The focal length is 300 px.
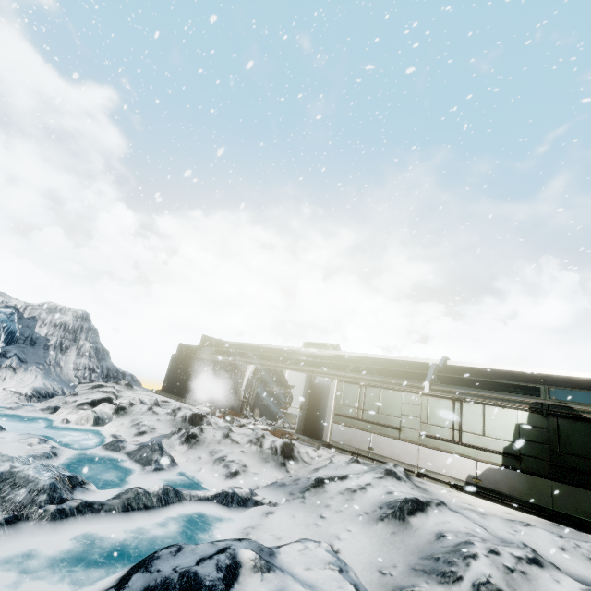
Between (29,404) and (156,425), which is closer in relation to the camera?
(156,425)

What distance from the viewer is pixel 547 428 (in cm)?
884

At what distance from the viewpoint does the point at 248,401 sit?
51.2 feet

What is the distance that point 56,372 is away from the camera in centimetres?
1844

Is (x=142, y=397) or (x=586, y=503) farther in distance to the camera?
(x=142, y=397)

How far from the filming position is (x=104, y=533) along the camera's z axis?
5535 mm

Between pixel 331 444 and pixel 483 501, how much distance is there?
5498 millimetres

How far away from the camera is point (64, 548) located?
16.4 feet

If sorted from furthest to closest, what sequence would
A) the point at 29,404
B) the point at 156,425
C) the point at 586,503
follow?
the point at 29,404, the point at 156,425, the point at 586,503

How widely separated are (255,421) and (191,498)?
7.22m

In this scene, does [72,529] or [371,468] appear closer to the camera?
[72,529]

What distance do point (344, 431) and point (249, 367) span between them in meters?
6.28

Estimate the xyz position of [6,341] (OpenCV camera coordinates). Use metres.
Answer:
(-17.24, 2.72, 17.59)

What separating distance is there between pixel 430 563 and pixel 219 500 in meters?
4.80

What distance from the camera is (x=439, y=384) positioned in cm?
1157

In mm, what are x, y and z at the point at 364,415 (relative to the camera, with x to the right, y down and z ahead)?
(2839, 4935, 12195)

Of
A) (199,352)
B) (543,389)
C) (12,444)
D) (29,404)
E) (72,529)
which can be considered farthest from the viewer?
(199,352)

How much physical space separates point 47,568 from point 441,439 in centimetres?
1066

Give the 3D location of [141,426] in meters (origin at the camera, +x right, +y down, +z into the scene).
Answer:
(-6.26, 5.32, 12.04)

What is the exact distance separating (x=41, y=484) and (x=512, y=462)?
12.1m

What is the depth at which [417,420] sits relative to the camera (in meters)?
11.0

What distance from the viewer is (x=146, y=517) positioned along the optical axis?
616 cm

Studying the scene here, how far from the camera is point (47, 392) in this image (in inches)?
607
